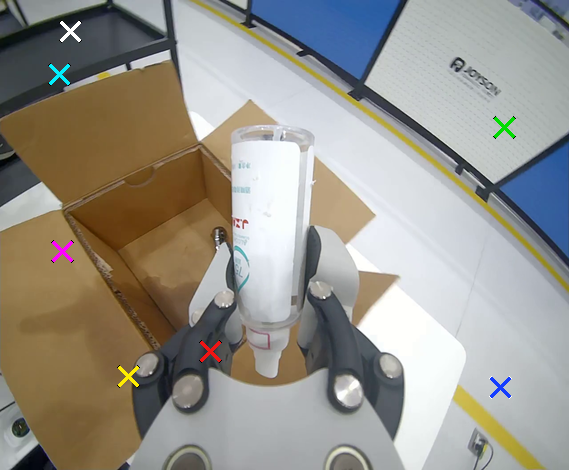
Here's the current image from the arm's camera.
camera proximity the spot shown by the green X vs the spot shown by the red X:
the spot shown by the red X
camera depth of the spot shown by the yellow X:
20.9 centimetres
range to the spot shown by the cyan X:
44.4 centimetres
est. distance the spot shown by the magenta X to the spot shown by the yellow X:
17.1 centimetres
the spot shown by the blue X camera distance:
111.5 centimetres
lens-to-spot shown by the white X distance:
53.8 centimetres
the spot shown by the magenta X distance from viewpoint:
24.8 centimetres
